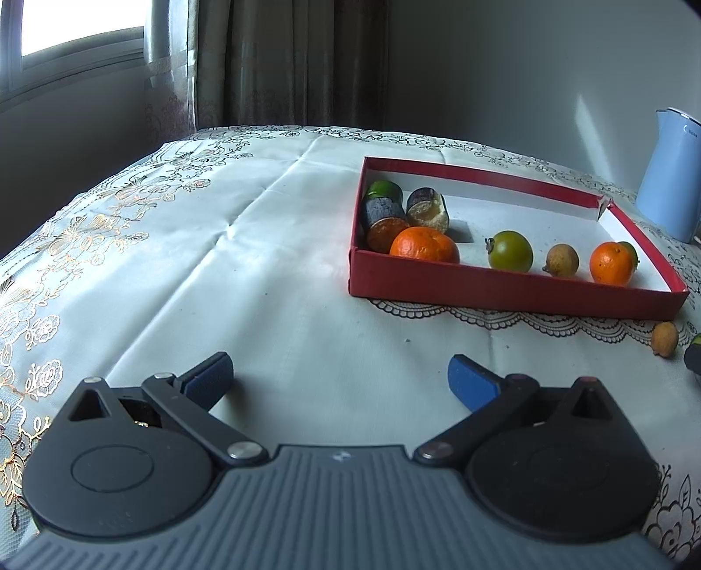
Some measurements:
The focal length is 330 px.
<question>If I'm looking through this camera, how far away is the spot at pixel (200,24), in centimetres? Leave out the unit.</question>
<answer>49.1</answer>
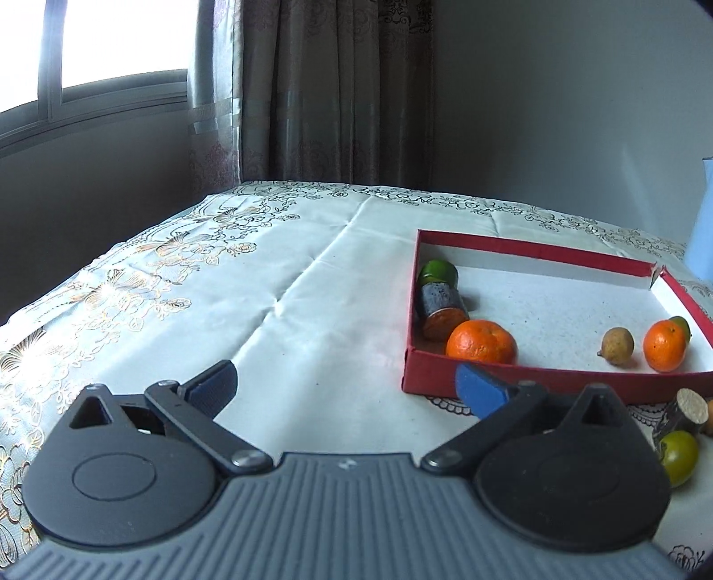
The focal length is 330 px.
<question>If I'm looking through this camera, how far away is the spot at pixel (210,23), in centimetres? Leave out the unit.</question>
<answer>54.8</answer>
